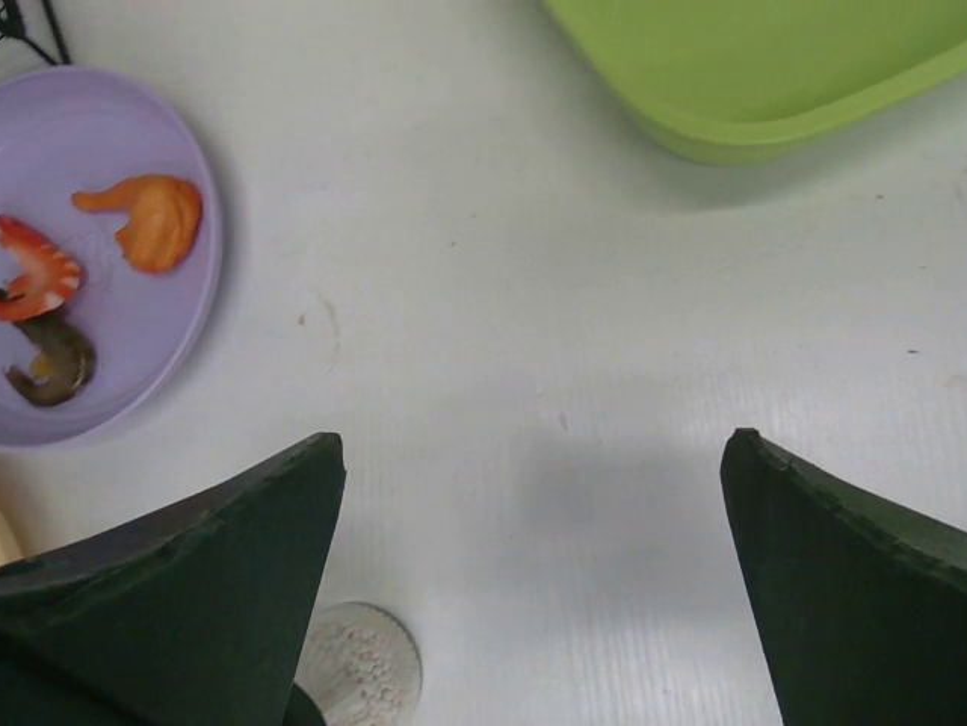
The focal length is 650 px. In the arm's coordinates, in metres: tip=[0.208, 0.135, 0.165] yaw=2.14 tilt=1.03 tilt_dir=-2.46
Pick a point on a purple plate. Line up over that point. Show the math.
Purple plate: pixel (71, 129)
Going straight down, the gripper lands at: (595, 453)
Error right in the image: about -0.279 m
Error up in the image: about 0.174 m
Image right, in the arm's axes = (cos(yaw), sin(yaw)) = (cos(2.14), sin(2.14)) = (-0.539, 0.842)
Image up, in the arm's axes = (-sin(yaw), cos(yaw)) = (-0.842, -0.539)
Move = error right * image right + error up * image up = -0.279 * (-0.539, 0.842) + 0.174 * (-0.842, -0.539) = (0.004, -0.329) m
Goal = tip + move = (0.208, 0.135) + (0.004, -0.329) = (0.212, -0.194) m
Distance to move = sqrt(0.004^2 + (-0.329)^2) = 0.329 m
Lined up to begin with (within 0.02 m)? 0.329 >= 0.02, so no
